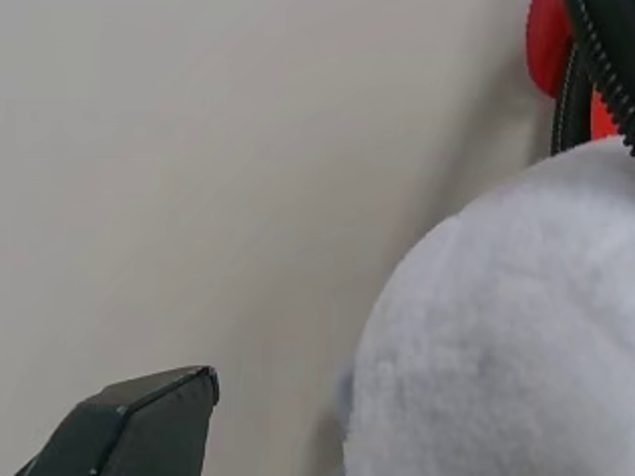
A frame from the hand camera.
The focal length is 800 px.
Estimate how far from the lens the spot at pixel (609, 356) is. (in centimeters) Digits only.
8.8
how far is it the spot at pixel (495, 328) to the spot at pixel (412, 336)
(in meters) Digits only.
0.012
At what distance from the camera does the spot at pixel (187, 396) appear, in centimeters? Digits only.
9.2
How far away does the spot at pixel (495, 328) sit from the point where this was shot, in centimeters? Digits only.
9.5
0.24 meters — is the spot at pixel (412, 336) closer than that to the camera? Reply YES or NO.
YES
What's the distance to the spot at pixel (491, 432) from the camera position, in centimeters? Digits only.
9.5
